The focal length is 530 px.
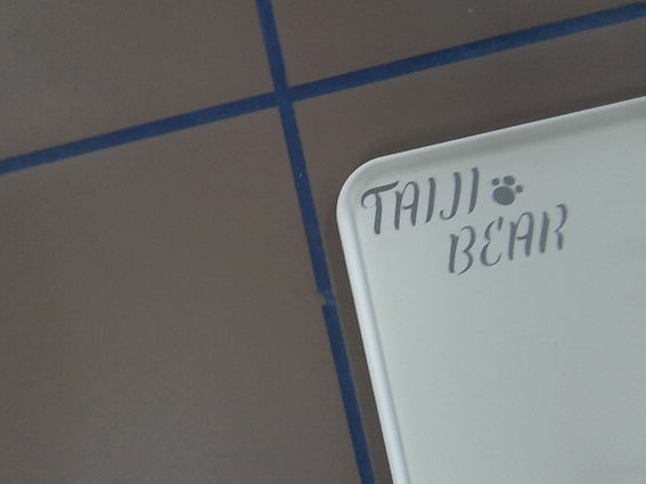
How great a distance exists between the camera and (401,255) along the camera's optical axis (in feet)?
1.262

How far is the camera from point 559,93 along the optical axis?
1.231 ft

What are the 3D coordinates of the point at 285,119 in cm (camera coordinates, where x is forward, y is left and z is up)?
(39.3, 2.8, 9.1)

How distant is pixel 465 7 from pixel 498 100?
0.072 meters

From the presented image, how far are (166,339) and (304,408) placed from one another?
11.5 cm

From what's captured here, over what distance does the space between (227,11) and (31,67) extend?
158 millimetres

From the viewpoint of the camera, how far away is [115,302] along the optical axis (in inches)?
15.67

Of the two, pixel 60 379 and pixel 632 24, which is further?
pixel 60 379

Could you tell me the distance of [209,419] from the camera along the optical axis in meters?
0.397

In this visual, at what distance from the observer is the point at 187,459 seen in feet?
1.298

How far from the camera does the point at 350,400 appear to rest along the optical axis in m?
0.388

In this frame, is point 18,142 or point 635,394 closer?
point 635,394

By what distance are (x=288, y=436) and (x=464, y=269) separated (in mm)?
179

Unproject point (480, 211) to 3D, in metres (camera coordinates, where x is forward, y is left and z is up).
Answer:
(0.382, -0.113, 0.022)

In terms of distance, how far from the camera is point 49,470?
39.9 centimetres

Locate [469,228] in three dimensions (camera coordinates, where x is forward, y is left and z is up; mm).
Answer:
(382, -106, 10)

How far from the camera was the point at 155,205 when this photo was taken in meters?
0.400

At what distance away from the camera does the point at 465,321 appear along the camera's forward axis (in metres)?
0.383

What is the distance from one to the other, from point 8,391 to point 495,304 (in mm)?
371

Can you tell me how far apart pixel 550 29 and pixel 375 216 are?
0.593 feet
